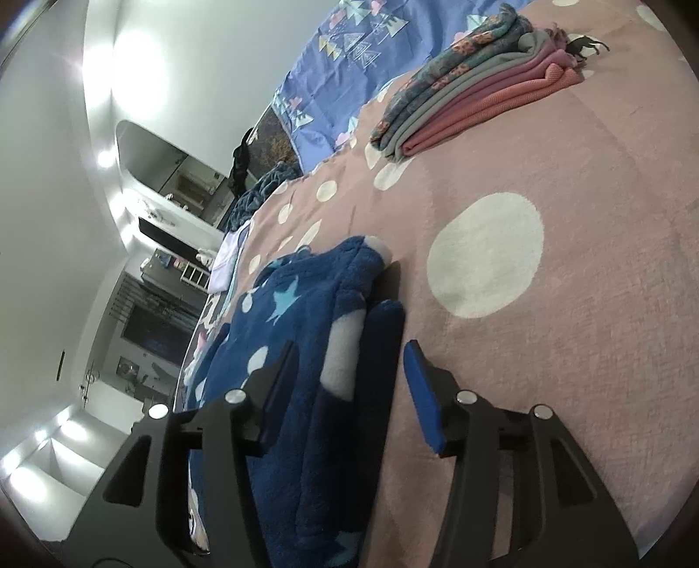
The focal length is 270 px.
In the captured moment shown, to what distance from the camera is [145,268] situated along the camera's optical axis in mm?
3629

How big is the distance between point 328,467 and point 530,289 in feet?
0.380

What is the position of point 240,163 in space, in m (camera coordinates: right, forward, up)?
(-0.649, 1.394, 0.673)

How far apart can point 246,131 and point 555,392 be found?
1820 millimetres

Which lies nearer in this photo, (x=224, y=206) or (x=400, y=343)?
(x=400, y=343)

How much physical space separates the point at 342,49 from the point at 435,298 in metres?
1.045

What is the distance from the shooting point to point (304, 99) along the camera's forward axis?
97.2cm

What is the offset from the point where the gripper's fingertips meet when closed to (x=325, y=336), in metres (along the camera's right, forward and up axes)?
(-0.014, 0.007, 0.006)

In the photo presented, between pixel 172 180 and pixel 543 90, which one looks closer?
pixel 543 90

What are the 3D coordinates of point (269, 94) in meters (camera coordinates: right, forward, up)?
(-0.431, 1.143, 0.975)

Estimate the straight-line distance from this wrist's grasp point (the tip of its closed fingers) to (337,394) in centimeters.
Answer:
2.3

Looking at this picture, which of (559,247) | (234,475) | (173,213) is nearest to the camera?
(234,475)

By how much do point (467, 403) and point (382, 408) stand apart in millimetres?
63

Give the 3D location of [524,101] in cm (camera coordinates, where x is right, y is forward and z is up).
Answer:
(13.3, 13.9, 13.4)

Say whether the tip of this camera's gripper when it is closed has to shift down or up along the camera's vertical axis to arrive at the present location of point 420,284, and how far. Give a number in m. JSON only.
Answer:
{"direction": "up", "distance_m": 0.033}

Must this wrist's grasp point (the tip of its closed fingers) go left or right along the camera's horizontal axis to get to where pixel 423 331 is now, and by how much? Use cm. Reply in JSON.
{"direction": "right", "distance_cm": 3.5}

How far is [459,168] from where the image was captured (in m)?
0.172

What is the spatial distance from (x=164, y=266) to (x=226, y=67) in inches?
149.61

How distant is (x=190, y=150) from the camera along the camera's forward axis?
67.62 inches

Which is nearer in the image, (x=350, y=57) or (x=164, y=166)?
(x=350, y=57)

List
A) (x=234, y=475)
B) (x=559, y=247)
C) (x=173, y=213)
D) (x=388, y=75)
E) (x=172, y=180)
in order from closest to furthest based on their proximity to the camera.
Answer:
(x=234, y=475) < (x=559, y=247) < (x=388, y=75) < (x=173, y=213) < (x=172, y=180)

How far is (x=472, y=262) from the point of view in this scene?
12.3cm

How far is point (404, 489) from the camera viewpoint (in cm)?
9.3

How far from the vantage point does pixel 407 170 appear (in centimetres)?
23.9

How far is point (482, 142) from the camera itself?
165 mm

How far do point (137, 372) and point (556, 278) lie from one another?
5.318 meters

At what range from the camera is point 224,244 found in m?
1.197
